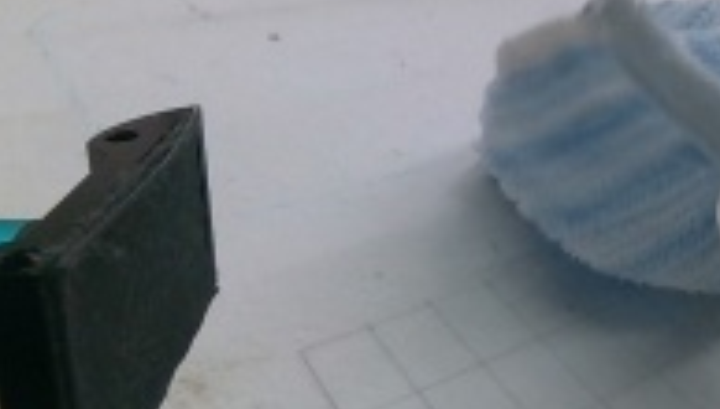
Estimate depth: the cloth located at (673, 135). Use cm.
about 20.0 cm
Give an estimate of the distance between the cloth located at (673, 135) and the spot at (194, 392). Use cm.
about 13.3 cm
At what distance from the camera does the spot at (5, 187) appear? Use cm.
about 25.2 cm
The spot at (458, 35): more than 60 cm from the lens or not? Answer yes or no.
no
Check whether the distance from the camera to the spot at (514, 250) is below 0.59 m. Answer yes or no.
yes
